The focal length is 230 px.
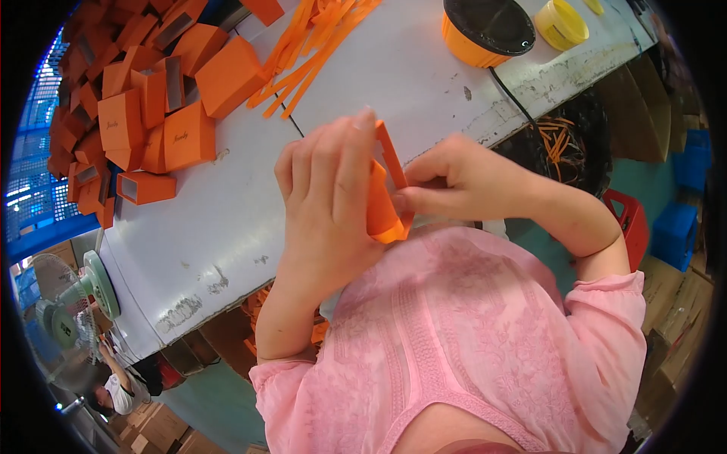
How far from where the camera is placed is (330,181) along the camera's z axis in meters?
0.14

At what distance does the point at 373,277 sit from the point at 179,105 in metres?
0.42

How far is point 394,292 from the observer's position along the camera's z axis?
25.2cm

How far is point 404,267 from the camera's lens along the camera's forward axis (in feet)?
0.96

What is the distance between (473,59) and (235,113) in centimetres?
33.1

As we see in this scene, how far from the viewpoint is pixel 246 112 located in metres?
0.27

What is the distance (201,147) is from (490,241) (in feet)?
1.38

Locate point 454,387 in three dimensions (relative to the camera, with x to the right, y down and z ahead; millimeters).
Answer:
(73, 136, 144)

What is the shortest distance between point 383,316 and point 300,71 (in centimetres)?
31.5

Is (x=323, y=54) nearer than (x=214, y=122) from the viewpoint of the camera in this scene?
Yes

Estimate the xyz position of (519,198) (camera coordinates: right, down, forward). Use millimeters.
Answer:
(120, -18, 152)

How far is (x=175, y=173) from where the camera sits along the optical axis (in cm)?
29.9

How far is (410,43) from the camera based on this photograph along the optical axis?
0.24 m

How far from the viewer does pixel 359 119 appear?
0.388 feet

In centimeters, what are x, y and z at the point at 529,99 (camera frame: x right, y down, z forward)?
(23.4, -17.3, 23.4)

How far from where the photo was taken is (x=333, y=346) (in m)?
0.23

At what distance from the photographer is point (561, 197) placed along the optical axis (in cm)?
15.5

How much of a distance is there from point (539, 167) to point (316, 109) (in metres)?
0.59

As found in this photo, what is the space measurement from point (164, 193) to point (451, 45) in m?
0.52
